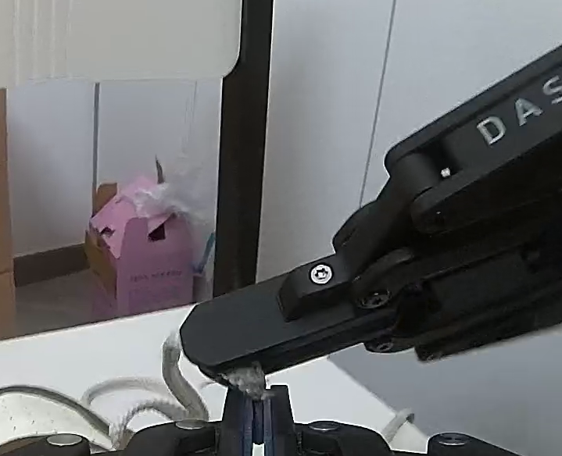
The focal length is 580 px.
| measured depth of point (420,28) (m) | 0.578 |
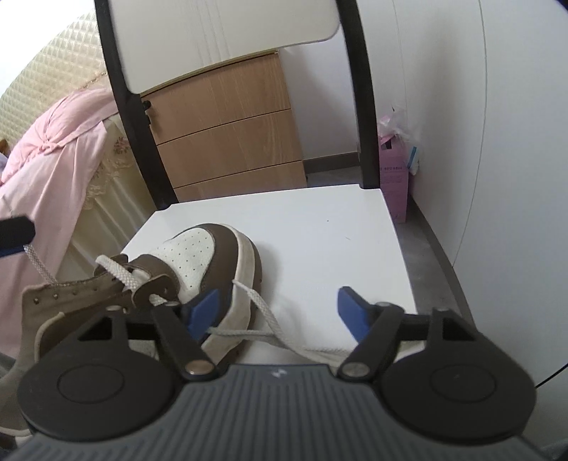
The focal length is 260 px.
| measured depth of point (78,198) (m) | 0.475 |
